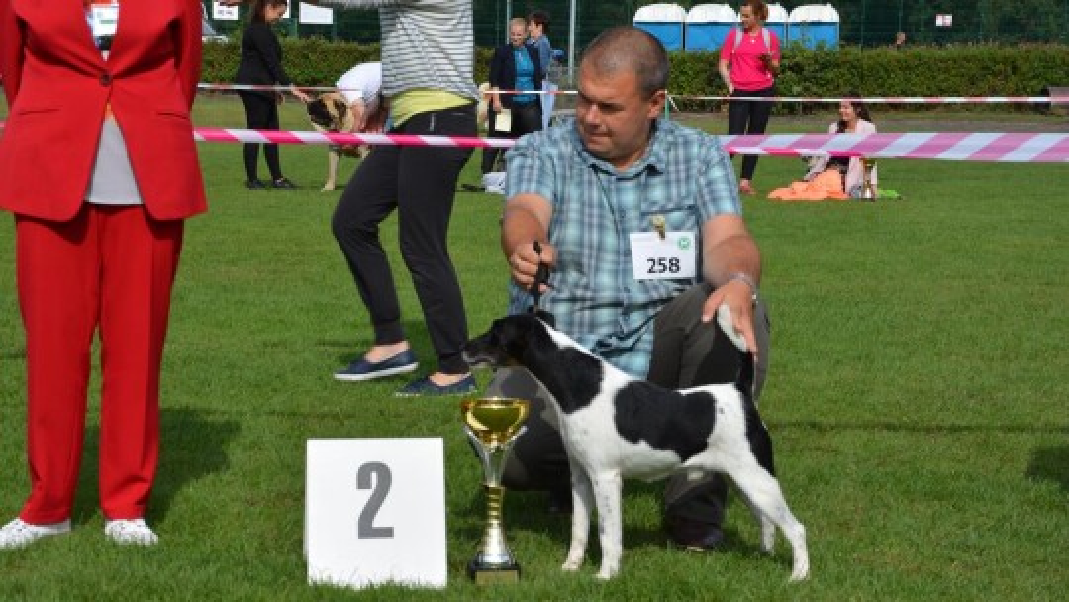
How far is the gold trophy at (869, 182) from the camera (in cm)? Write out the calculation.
Opposite edges: (870, 159), (870, 200)
Physical size ≈ 36.8 cm
Size in pixels = 200 − 159 = 41 px
Focal length ≈ 1750 px
Depth = focal length × physical size / size in pixels = 1750 × 36.8 / 41 = 1570.7 cm
